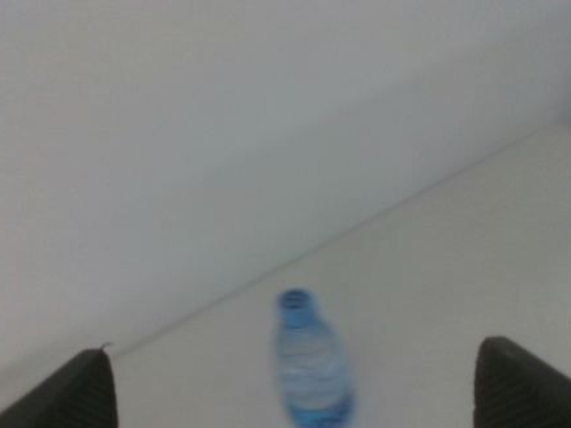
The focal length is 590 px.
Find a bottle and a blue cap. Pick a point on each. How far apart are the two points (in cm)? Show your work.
Bottle: at (312, 364), depth ≈ 49.0 cm
Blue cap: at (295, 302), depth ≈ 46.6 cm
Offset in the image plane ≈ 5.7 cm
Depth offset = 49.0 − 46.6 = 2.4 cm
Total distance = √(offset in the image plane² + depth offset²) = √(5.7² + 2.4²) = 6.2 cm
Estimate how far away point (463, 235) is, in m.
0.74
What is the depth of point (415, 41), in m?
0.68
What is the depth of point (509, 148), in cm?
86.4
